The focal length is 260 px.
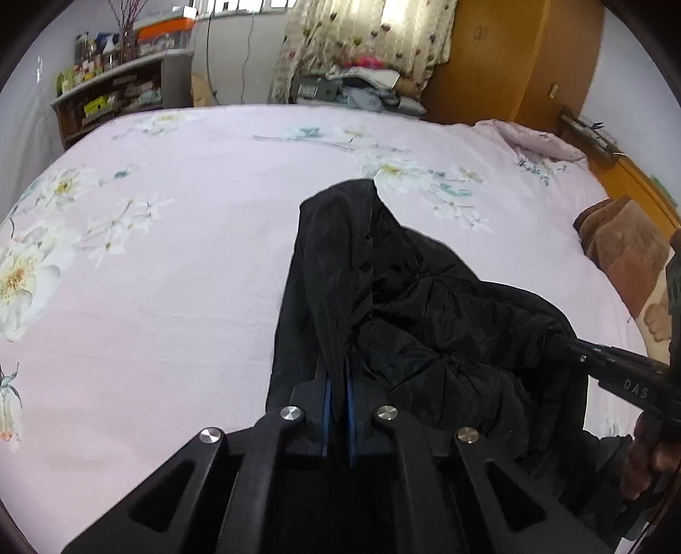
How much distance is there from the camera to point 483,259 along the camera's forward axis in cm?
30.3

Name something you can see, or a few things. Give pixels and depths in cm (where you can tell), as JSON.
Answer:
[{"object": "black jacket", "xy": [409, 307], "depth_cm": 19.7}, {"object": "brown blanket", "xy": [622, 247]}, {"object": "shelf", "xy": [115, 98]}, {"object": "flowery curtain", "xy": [366, 43]}, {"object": "pink flowered bed sheet", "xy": [170, 277], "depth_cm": 20.1}, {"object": "wooden wardrobe", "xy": [524, 60]}]

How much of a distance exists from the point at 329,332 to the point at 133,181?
38.4 centimetres

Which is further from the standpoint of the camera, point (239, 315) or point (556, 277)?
point (556, 277)

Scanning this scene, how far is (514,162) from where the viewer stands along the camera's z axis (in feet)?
2.242

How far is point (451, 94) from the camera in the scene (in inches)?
41.79

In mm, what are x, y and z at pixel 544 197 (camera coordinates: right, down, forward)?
(619, -282, 555)

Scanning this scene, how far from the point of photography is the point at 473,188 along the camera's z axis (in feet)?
1.464

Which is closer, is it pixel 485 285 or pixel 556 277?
pixel 485 285

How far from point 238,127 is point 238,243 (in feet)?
1.261

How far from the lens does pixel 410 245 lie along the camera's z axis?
0.617 feet

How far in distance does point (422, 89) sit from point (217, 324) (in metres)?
1.783

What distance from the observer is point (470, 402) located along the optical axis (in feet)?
0.493

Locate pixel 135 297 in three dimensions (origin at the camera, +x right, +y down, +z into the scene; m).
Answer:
(-0.176, 0.004, 0.180)

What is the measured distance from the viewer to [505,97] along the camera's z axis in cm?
74.2

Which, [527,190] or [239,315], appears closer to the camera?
[239,315]

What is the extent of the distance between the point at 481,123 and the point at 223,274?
3.915 ft

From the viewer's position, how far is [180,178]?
29.4 centimetres
